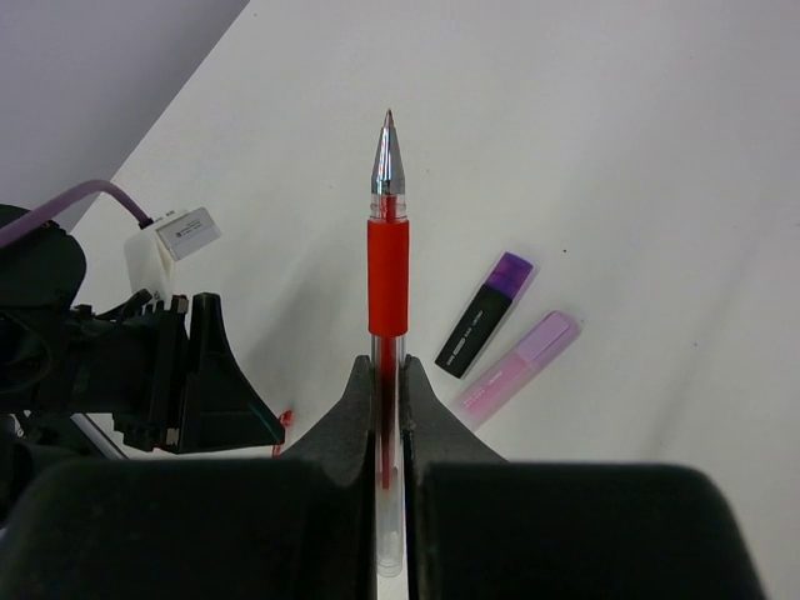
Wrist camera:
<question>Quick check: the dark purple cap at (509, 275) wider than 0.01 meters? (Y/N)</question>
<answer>Y</answer>
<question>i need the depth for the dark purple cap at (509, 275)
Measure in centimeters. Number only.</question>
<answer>37.6</answer>
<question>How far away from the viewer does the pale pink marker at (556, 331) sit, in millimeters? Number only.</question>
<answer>348</answer>
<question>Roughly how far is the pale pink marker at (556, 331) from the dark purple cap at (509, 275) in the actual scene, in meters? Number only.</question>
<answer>0.057</answer>
